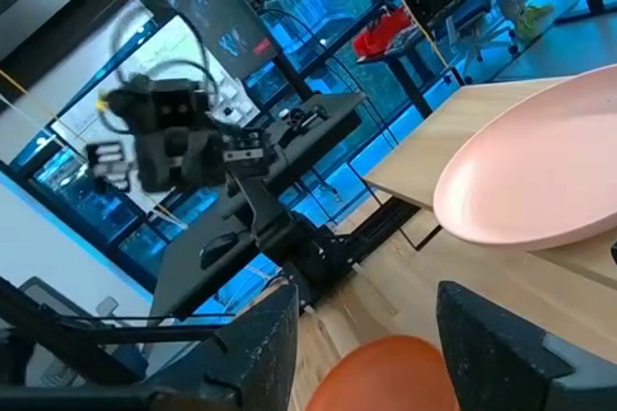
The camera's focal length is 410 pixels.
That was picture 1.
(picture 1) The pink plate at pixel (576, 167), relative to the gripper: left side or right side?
Relative to my fingers, the pink plate at pixel (576, 167) is on my right.
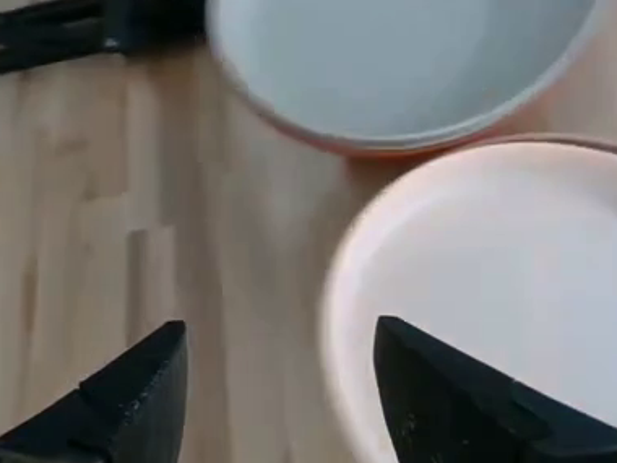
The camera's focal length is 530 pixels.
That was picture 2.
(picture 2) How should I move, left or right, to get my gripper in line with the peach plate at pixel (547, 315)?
The lateral correction needed for the peach plate at pixel (547, 315) is to the right.
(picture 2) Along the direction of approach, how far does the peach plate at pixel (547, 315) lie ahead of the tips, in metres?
Measured along the approach axis, the fingertips are short of the peach plate at pixel (547, 315) by 0.113 m.
